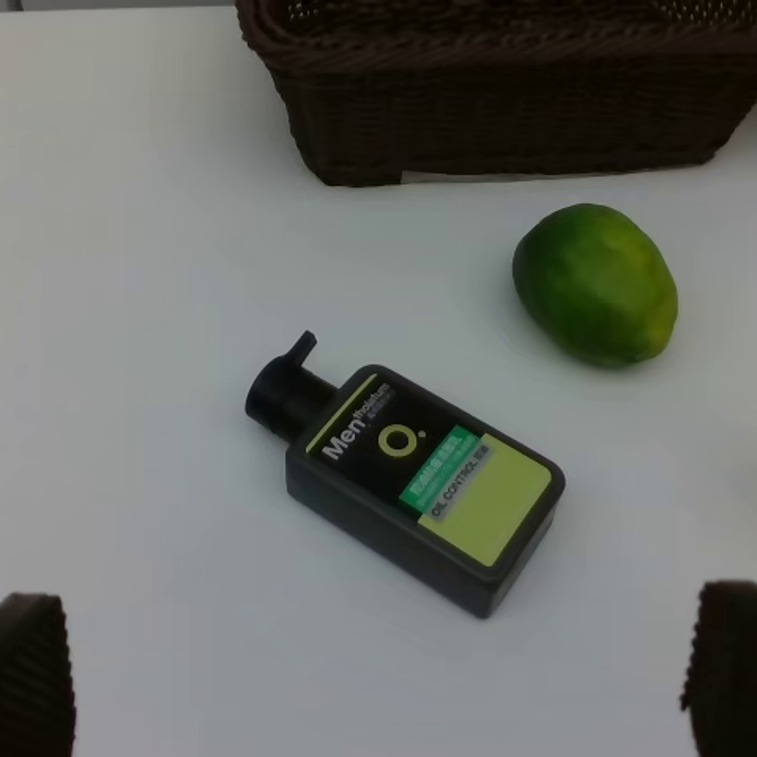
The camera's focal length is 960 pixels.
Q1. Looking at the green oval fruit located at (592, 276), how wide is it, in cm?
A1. 8.3

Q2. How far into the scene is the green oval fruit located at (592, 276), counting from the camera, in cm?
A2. 44.4

